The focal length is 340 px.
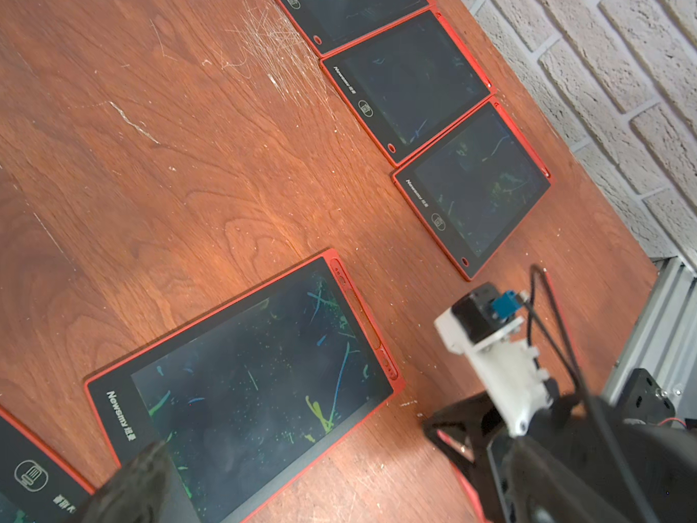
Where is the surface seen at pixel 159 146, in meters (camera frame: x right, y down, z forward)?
(-0.169, -0.096, 0.302)

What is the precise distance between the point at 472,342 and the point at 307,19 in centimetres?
37.4

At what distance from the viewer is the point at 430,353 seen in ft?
1.149

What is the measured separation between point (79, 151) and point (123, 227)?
0.231 ft

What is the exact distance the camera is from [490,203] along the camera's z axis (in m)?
0.422

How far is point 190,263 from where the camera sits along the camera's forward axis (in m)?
0.290

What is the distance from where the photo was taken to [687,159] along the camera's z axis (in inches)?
17.70

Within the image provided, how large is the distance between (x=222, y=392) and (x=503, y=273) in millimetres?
322

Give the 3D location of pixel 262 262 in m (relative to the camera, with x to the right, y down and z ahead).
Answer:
(-0.078, 0.001, 0.311)

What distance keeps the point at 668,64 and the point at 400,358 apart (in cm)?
45.7

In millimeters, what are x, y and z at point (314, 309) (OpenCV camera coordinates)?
(-31, 41, 317)

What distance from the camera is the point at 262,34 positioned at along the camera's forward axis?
0.367 metres

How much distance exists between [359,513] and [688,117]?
0.563 m

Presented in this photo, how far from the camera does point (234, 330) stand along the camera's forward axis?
289 millimetres

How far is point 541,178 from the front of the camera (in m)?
0.465

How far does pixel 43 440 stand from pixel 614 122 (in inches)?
27.24

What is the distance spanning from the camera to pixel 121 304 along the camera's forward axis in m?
0.266

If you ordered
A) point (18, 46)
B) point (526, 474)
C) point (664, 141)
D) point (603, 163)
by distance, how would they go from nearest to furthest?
point (526, 474) → point (18, 46) → point (664, 141) → point (603, 163)

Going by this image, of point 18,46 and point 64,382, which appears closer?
point 64,382

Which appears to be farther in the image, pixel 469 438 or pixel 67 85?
pixel 67 85

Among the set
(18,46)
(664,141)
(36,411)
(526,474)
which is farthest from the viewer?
(664,141)

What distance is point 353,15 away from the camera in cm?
41.7

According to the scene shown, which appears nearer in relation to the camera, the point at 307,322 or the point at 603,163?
the point at 307,322
